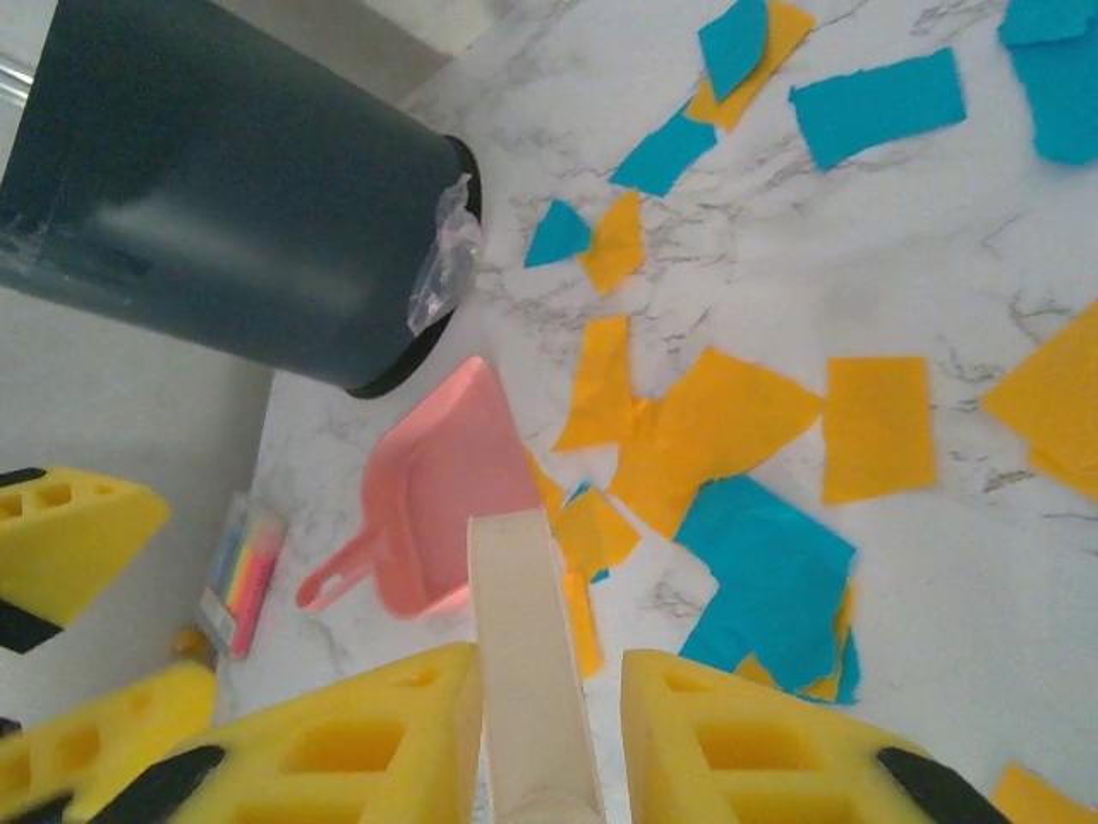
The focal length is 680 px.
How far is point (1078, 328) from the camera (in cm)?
21.4
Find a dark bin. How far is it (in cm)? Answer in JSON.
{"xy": [206, 187], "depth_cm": 38.8}
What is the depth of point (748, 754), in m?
0.07
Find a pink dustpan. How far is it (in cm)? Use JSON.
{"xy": [440, 498], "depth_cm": 45.5}
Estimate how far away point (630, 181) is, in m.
0.39
